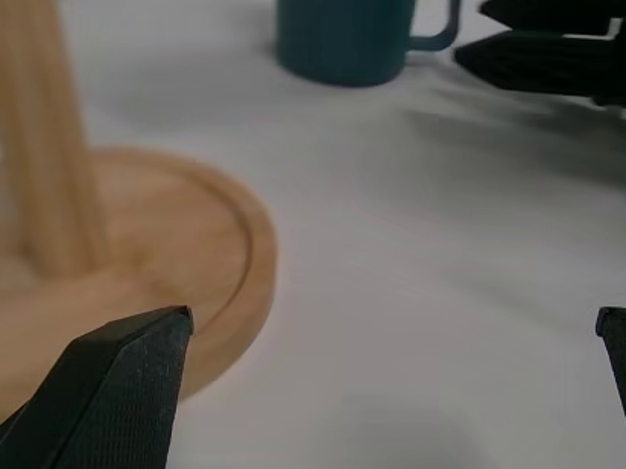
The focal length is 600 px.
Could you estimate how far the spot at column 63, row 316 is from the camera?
0.169 m
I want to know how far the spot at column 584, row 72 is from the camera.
0.277 m
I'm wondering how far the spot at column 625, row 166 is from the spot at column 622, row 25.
0.064 m
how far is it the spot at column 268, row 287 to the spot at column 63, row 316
0.058 m
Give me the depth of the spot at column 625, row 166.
0.283 m
